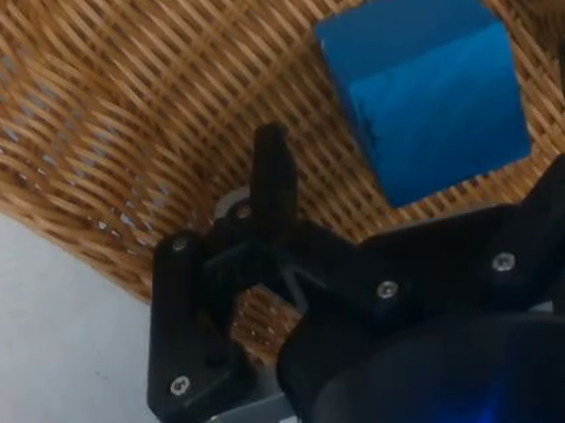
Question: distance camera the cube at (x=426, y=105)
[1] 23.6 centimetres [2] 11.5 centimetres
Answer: 1

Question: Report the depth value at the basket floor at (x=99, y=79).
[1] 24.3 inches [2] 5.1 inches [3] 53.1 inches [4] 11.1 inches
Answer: 4

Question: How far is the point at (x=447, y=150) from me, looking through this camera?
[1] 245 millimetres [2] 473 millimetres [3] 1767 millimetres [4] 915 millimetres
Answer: 1

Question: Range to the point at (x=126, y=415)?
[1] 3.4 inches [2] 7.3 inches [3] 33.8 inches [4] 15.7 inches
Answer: 4

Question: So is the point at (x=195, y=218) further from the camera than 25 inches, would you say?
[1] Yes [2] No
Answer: 2

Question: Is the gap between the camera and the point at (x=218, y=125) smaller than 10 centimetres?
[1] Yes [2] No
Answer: 2

